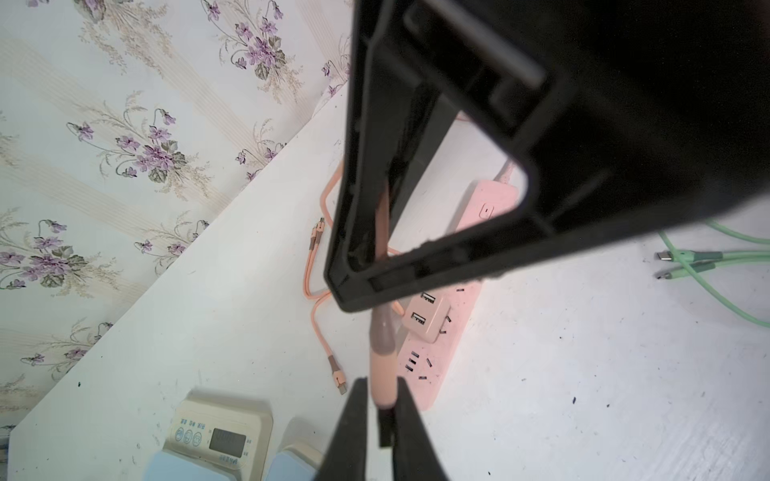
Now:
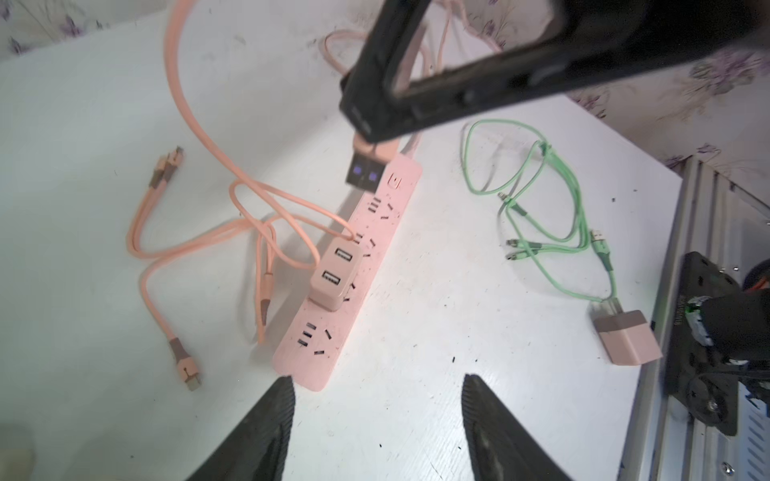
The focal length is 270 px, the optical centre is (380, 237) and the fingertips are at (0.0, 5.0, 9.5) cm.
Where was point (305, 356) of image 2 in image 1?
[411, 380]
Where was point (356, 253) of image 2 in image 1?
[442, 292]
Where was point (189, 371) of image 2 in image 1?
[339, 380]
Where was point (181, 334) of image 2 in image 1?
[334, 353]
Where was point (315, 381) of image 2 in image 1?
[420, 402]
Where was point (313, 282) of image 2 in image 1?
[404, 322]
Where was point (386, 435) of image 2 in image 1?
[493, 464]
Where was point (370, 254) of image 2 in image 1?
[464, 288]
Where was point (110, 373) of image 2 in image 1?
[301, 375]
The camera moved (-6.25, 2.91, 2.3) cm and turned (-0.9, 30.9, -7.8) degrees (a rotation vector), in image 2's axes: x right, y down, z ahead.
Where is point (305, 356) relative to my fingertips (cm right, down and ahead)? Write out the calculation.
In image 1: (411, 380)
Lens distortion: small
Corrected for the turn = (411, 380) rotated by (0.9, -30.9, 7.8) degrees = (236, 383)
Disparity in x = 236 - 305 = -69 px
Pixels from centre = 236 - 380 = -144 px
Depth = (focal length * move right - pixels from centre * move ahead) / disparity = (270 * (-6.25) - (-144) * 2.3) / (-69) = (-1687.5 - (-331.2)) / (-69) = -1356.3 / (-69) = 19.7 cm
Right of the camera: about -5.5 cm
Down from the camera: about 8.2 cm
From the fingertips = (right, down, depth) - fingertips = (-5.5, 8.2, 19.7) - (0.0, 5.0, 9.5) = (-5.5, 3.2, 10.2) cm
Would closing now pinch that exact spot? no
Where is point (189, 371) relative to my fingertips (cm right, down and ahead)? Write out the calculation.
In image 1: (339, 380)
Lens distortion: small
Corrected for the turn = (339, 380) rotated by (0.9, -30.9, 7.8) degrees = (131, 397)
Disparity in x = 131 - 189 = -58 px
Pixels from centre = 131 - 380 = -249 px
Depth = (focal length * move right - pixels from centre * move ahead) / disparity = (270 * (-6.25) - (-249) * 2.3) / (-58) = (-1687.5 - (-572.7)) / (-58) = -1114.8 / (-58) = 19.2 cm
Right of the camera: about -13.6 cm
Down from the camera: about 9.0 cm
From the fingertips = (right, down, depth) - fingertips = (-13.6, 9.0, 19.2) - (0.0, 5.0, 9.5) = (-13.6, 4.0, 9.7) cm
Would closing now pinch that exact spot? no
